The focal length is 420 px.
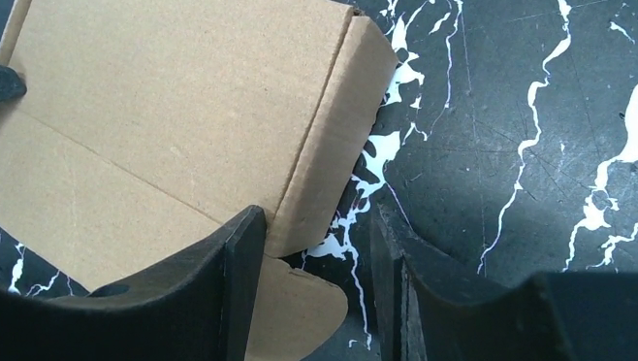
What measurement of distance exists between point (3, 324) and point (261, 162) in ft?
0.384

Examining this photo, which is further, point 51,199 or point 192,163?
point 51,199

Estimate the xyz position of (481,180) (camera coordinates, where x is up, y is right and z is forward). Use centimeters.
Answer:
(0.0, 6.7, 17.1)

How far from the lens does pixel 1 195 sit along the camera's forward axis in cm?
20.5

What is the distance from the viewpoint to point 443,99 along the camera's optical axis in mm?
179

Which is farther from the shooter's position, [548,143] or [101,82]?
[101,82]

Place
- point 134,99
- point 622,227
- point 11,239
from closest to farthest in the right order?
point 622,227, point 134,99, point 11,239

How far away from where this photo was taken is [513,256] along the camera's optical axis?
165mm

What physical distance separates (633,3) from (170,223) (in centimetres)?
19.9

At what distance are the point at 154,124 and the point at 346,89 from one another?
0.265 ft

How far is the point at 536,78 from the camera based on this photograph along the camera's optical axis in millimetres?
165

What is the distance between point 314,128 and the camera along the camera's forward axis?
146 mm

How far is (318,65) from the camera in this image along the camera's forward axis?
0.146 m

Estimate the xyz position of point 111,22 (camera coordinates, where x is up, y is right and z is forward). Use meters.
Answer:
(0.070, -0.092, 0.187)

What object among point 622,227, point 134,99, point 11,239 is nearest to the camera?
point 622,227

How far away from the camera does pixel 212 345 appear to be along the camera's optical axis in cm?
8.8

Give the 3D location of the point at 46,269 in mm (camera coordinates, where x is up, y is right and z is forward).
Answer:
(-55, -169, 268)

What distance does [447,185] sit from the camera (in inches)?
6.95

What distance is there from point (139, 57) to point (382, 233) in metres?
0.131

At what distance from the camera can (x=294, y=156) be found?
0.148 m
